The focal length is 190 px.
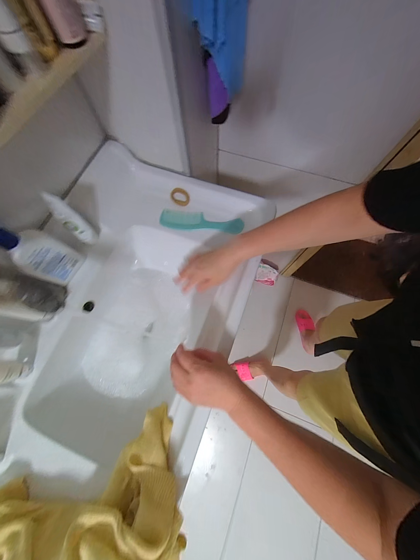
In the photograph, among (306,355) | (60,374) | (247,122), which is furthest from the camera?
(306,355)

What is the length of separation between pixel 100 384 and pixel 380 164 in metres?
0.921

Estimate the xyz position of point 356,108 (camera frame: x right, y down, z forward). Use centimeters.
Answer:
(41.0, -48.0, 53.6)

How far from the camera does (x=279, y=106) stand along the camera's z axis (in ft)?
1.788

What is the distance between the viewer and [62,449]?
36.1 cm

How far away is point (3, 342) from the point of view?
359mm

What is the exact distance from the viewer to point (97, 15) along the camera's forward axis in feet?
0.903

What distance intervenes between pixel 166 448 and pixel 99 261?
1.456 ft

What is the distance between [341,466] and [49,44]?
670 millimetres

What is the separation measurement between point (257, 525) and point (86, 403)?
147.3cm

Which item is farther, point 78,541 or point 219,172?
point 219,172

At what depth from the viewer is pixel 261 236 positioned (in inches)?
13.54

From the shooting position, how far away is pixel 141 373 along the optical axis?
48.7 cm

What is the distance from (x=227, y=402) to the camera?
292 millimetres

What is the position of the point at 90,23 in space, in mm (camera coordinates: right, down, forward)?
(-173, -372, 278)

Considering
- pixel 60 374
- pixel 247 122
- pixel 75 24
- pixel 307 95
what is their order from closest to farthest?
pixel 75 24
pixel 60 374
pixel 307 95
pixel 247 122

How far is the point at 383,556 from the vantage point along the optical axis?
0.623 ft

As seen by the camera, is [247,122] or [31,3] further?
[247,122]

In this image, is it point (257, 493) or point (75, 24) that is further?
point (257, 493)

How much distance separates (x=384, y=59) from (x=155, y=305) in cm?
80.7

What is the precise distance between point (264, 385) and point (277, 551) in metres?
0.910

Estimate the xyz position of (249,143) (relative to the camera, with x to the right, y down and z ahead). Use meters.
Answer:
(0.131, -0.453, 0.634)

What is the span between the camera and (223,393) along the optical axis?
29.2 cm
